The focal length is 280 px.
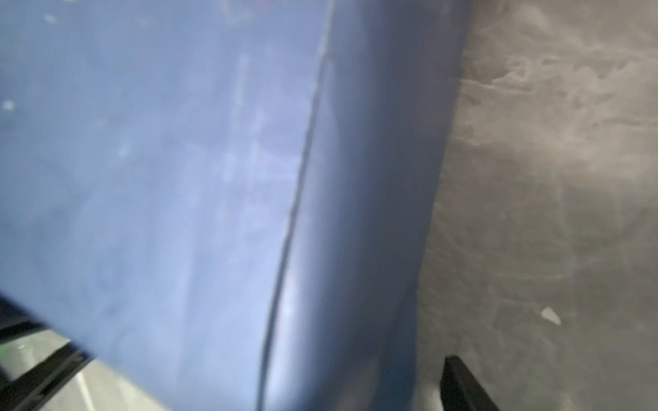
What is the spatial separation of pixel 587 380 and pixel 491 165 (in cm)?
7.3

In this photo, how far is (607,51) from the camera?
0.074 meters

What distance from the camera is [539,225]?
0.278 ft

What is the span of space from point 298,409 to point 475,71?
107 millimetres

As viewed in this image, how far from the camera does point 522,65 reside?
0.280ft

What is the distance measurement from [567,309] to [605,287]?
1.3 centimetres

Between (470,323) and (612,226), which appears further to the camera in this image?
(470,323)

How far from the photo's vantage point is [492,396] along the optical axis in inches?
3.74

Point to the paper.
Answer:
[142,161]

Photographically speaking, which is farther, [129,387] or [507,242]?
[129,387]

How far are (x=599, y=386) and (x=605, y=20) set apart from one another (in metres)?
0.107

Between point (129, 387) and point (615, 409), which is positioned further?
point (129, 387)

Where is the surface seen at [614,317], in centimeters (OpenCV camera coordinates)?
(8.9, 3.3, 7.6)

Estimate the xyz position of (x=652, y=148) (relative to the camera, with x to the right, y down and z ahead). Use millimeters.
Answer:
(94, -16, 69)

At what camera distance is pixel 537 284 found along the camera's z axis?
0.282 feet

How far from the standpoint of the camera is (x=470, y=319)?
9.8 cm

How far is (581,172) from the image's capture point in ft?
0.257

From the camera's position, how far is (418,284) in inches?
4.20
